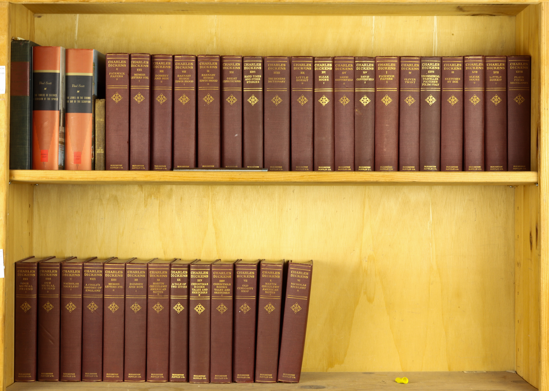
(1) I need the length of the orange dust jacket book near x=48, y=107.
Solution: 20.1 cm
(2) Give your best guess for how wide the burgundy cloth-bound book near x=245, y=320 is.
Solution: 3.5 cm
(3) How wide does the hand have to open to take the orange dust jacket book near x=48, y=107?
Solution: 5.2 cm
(4) How long would the burgundy cloth-bound book near x=245, y=320 be if I held it up to a ruler?
Solution: 20.3 cm
(5) Compute the real length of the wooden shelf near x=326, y=383.
Solution: 89.7 cm
(6) How far apart are the wooden shelf near x=326, y=383 and the orange dust jacket book near x=48, y=107 in real space, point to point?
Solution: 65.5 cm
